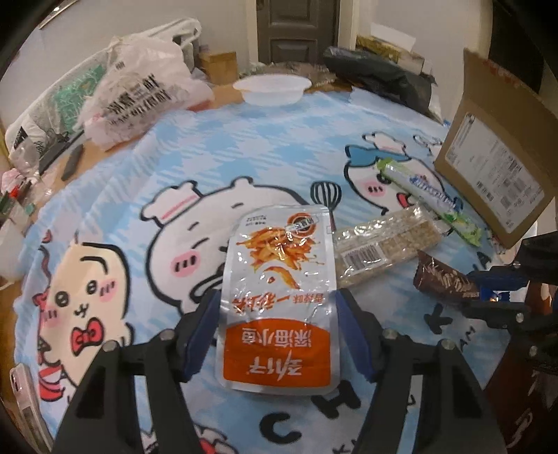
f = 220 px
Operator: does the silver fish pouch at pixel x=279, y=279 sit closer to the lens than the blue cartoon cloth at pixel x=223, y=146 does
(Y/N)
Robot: Y
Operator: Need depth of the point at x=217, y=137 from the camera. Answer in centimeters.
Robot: 25
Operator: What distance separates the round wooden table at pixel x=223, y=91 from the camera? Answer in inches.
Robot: 15
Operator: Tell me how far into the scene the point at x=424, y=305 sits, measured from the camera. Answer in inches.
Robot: 5
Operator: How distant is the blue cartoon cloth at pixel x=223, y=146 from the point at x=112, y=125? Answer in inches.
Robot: 8
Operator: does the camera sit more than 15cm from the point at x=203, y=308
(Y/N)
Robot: N
